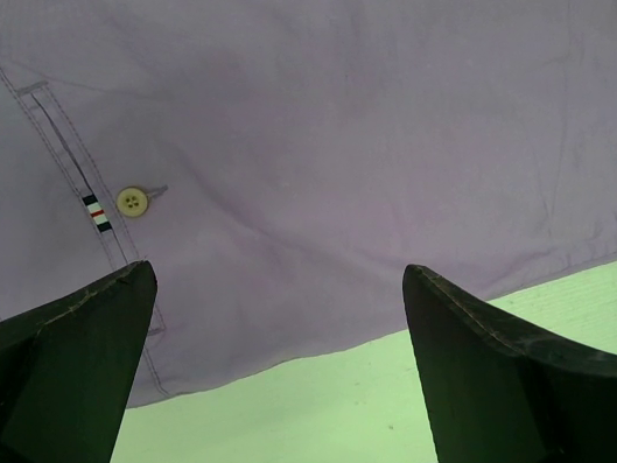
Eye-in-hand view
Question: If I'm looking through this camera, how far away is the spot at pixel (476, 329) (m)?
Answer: 0.092 m from the camera.

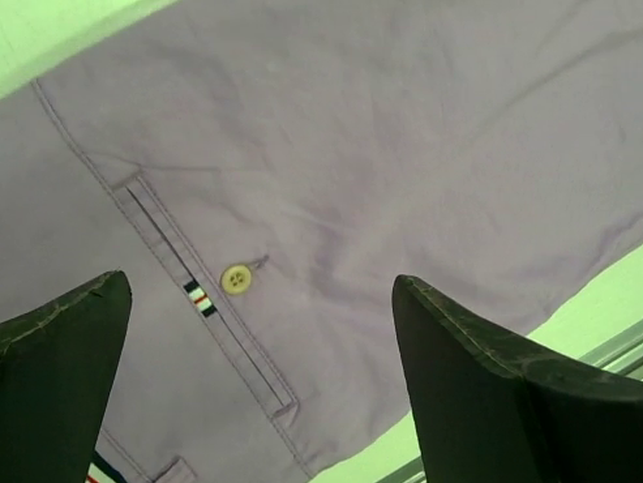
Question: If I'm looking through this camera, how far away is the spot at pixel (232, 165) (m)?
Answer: 0.229 m from the camera.

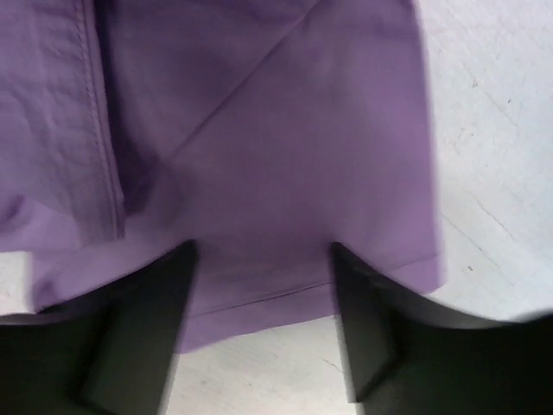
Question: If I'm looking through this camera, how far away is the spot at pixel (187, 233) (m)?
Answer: 0.143 m from the camera.

